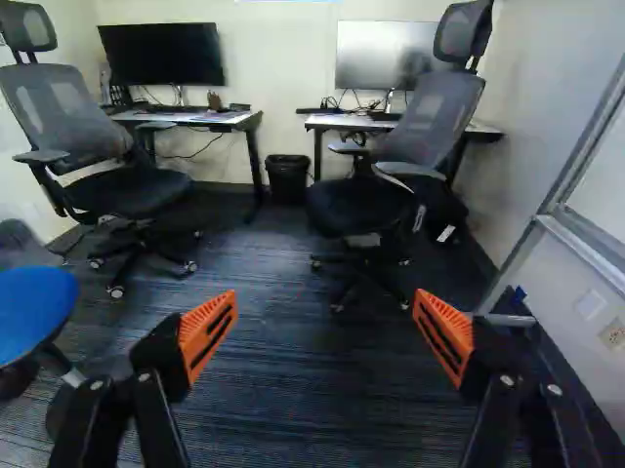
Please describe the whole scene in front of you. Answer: This is an office with two desks against a pale wall, each with a monitor on it, and mesh-backed chairs with headrests in front of them. The floor has dark striped carpet, and part of a blue round seat shows at the left. My open gripper with orange fingertips reaches in from the bottom of the view.
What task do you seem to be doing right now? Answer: None evident; the open gripper holds nothing
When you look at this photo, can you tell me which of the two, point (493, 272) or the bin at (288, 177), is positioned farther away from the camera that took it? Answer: the bin at (288, 177)
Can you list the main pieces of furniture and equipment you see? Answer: Office chairs, desks, monitors, a trash bin
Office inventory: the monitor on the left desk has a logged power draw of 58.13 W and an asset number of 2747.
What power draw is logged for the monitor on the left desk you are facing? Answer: 58.13 W
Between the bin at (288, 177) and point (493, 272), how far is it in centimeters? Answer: 163.3cm
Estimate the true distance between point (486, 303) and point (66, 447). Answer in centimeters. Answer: 128.1cm
